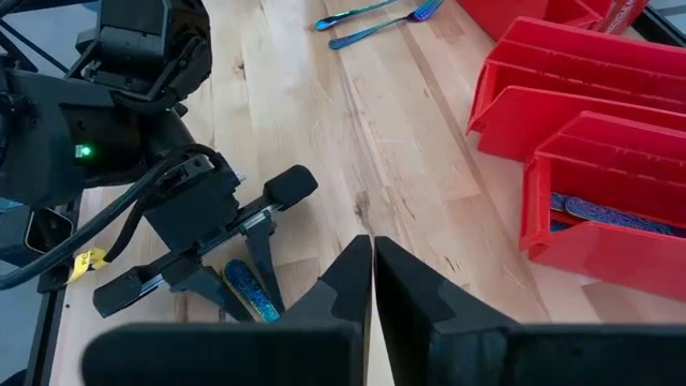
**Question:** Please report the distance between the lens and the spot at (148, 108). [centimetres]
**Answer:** 21.5 centimetres

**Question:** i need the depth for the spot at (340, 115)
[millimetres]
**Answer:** 409 millimetres

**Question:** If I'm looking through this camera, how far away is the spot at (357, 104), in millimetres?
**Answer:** 417 millimetres

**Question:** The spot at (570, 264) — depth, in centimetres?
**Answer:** 29.6 centimetres

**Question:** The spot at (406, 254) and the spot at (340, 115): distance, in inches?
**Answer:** 13.3 inches

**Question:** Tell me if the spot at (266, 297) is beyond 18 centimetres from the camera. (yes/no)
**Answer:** yes

